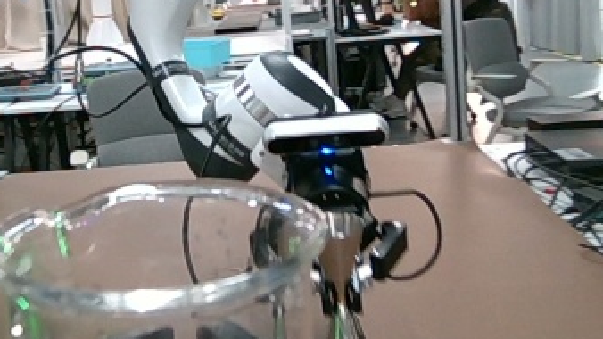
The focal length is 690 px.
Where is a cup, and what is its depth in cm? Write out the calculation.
Position in the image: (166, 307)
Edges: (13, 337), (311, 337)
Apparent size = 311 − 13 = 298 px
Actual size ≈ 4.4 cm
Depth = focal length × actual size ÷ apparent size = 690 × 4.4 ÷ 298 = 10.2 cm
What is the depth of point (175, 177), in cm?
152.5
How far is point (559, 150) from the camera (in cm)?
135.9
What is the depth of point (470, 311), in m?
0.863
